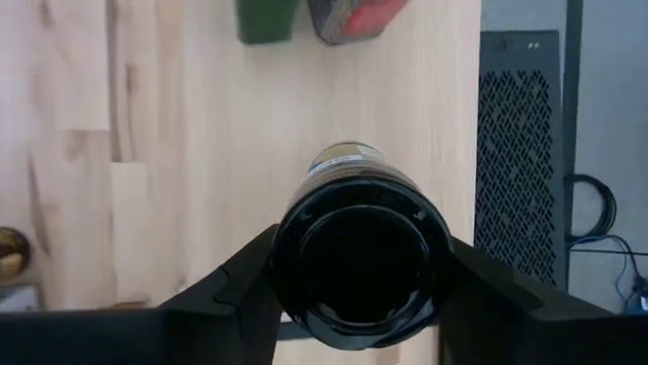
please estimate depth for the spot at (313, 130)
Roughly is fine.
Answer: 21 centimeters
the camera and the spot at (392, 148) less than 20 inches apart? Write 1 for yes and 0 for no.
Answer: 1
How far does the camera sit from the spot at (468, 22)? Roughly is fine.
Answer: 23 centimeters
